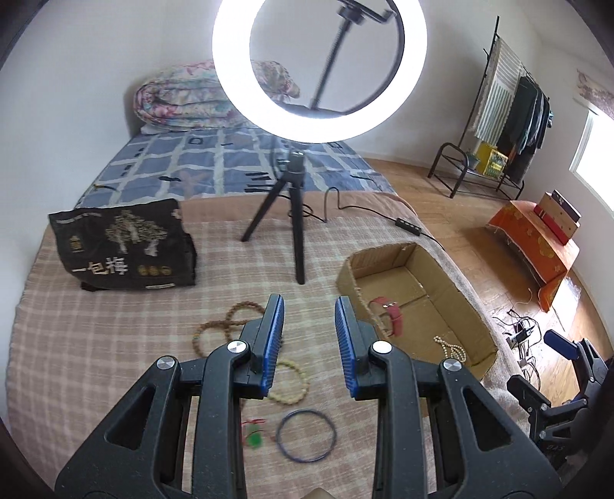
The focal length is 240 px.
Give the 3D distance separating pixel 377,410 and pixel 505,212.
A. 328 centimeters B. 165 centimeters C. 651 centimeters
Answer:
B.
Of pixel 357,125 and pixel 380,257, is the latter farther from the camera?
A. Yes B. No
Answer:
A.
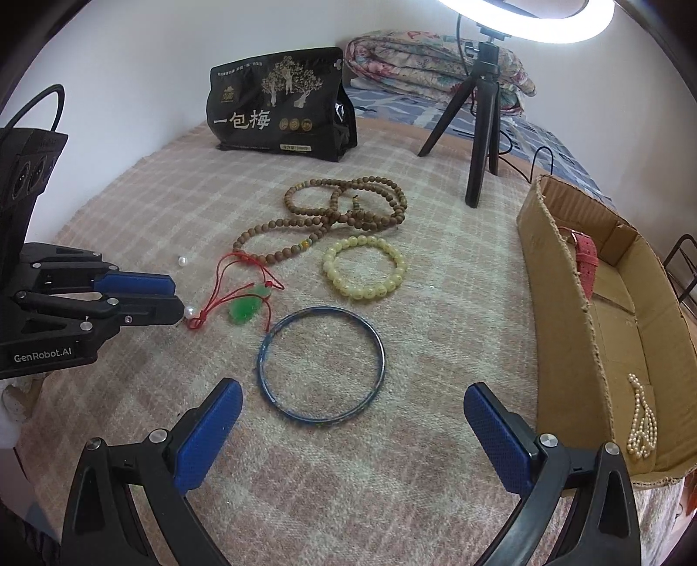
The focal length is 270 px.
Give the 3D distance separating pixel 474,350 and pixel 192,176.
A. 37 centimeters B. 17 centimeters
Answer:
A.
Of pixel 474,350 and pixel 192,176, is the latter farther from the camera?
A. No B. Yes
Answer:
B.
